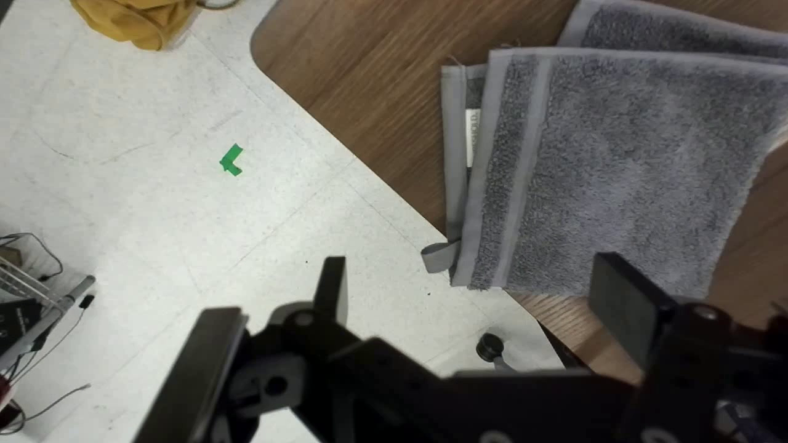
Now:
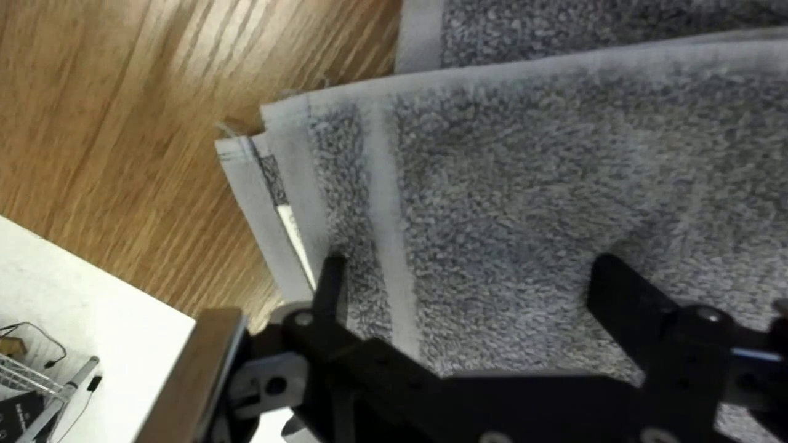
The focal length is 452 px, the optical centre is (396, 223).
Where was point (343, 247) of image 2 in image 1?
[502, 136]
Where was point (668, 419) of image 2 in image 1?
on the gripper
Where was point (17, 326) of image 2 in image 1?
[18, 236]
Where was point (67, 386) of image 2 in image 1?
[66, 298]
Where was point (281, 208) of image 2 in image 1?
[468, 110]
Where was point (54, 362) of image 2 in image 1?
[48, 276]
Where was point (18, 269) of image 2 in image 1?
[30, 181]
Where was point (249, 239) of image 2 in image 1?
[437, 128]
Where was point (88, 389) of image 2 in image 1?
[80, 306]
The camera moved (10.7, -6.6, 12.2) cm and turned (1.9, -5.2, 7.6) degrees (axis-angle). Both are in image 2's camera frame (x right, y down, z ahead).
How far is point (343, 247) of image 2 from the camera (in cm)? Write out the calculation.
Same point in image 1: (502, 136)
Lens distortion: small
Corrected for the turn = (502, 136) rotated by (-1.9, 5.2, -7.6) degrees = (534, 133)
Disparity in x = 534 - 343 = 191 px
Pixels from centre = 534 - 396 = 138 px
Depth = (focal length * move right - pixels from centre * move ahead) / disparity = (452 * 10.7 - 138 * 12.2) / 191 = (4836.4 - 1683.6) / 191 = 3152.8 / 191 = 16.5 cm
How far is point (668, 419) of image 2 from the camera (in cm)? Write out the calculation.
Same point in image 1: it moves with the camera, so can't triangulate
Estimated depth ~ 7.4 cm
